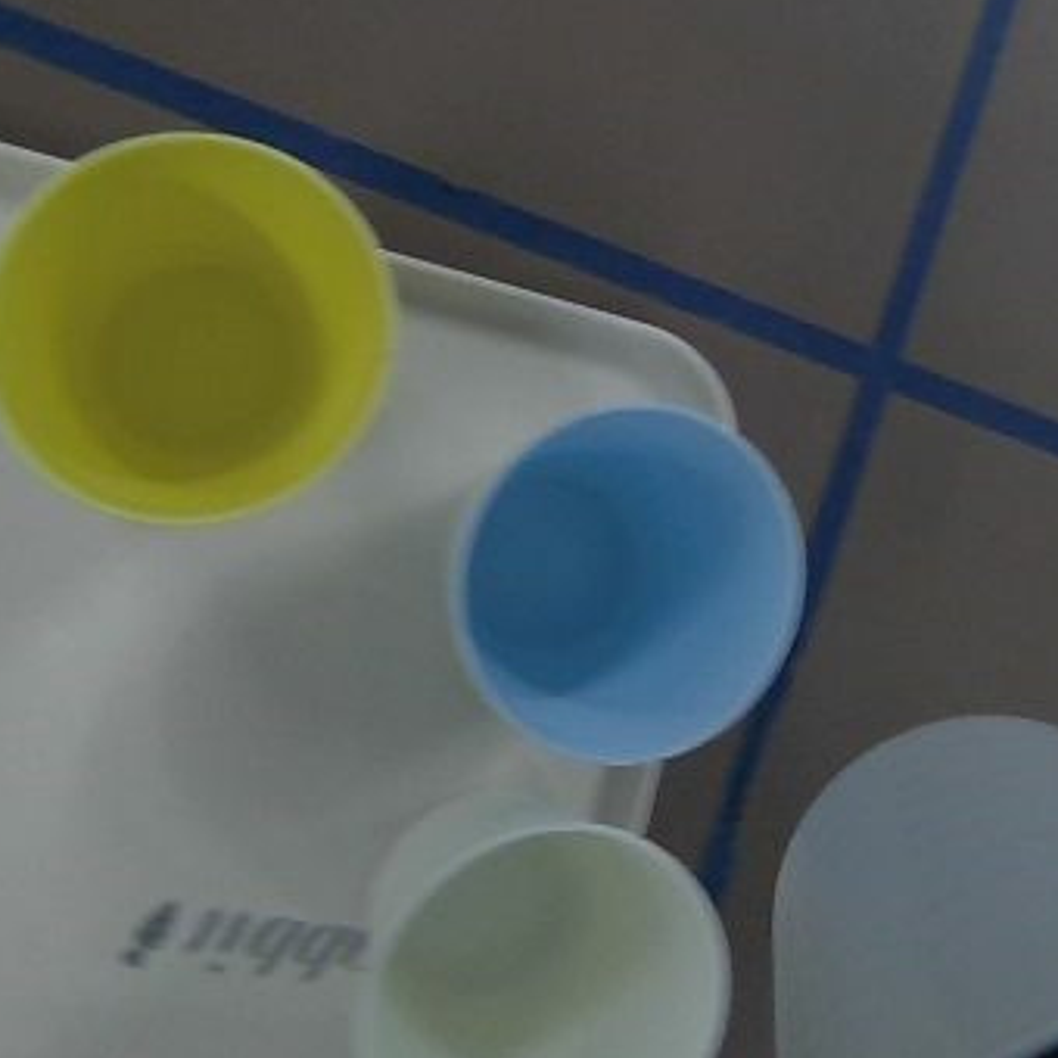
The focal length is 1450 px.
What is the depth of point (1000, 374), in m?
0.432
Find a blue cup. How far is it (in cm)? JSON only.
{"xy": [630, 564], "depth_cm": 37.9}
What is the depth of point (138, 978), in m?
0.344
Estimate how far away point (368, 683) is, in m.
0.362
